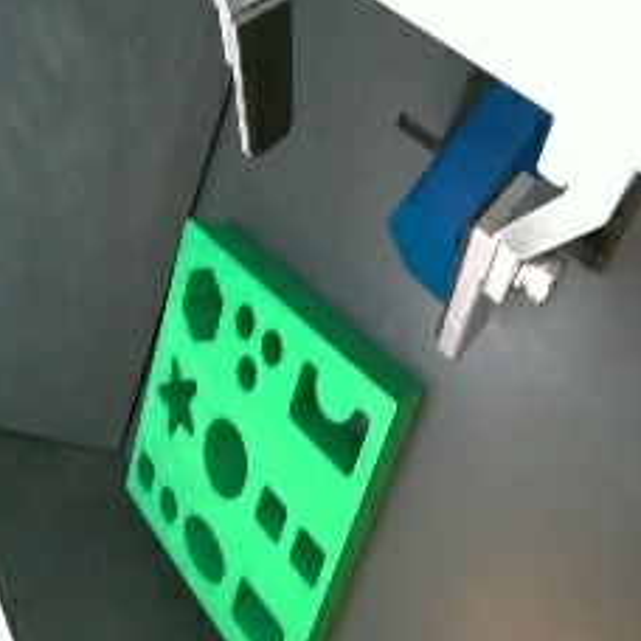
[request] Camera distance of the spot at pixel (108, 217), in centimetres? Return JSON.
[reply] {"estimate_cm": 44.2}
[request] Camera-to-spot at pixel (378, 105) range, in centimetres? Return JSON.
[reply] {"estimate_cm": 34.0}
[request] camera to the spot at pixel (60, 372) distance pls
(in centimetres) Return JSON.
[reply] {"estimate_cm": 49.5}
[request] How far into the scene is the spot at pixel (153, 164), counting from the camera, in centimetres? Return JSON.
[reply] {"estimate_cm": 43.1}
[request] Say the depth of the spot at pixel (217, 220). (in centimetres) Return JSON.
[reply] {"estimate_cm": 44.2}
